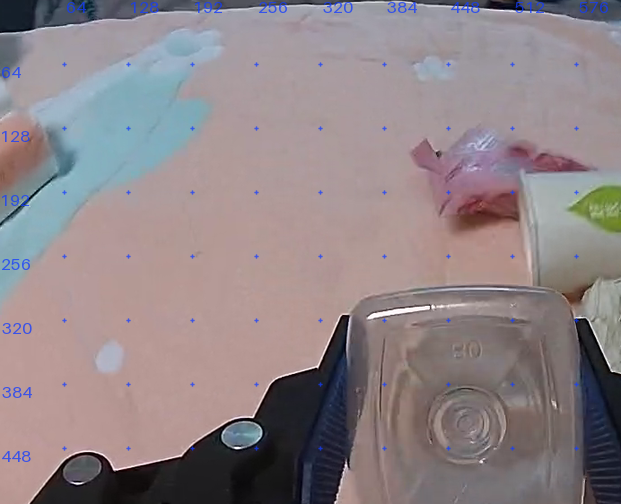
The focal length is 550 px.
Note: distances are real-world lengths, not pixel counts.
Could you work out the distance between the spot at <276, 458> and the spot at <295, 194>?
That's roughly 11.4 inches.

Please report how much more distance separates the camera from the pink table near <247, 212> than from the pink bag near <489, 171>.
Something like 2.2 inches.

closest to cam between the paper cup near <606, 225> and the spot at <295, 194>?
The paper cup near <606, 225> sits closer.

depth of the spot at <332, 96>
Maybe 17.3 inches.

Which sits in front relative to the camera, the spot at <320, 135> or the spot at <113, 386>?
The spot at <113, 386> is closest.

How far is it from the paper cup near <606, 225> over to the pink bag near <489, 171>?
Roughly 3.7 inches in a straight line.

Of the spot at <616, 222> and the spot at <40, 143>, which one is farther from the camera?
The spot at <40, 143>, it's more distant.

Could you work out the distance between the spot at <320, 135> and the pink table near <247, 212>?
Roughly 3.6 inches.

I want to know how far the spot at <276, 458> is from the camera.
Roughly 3.3 inches from the viewpoint.

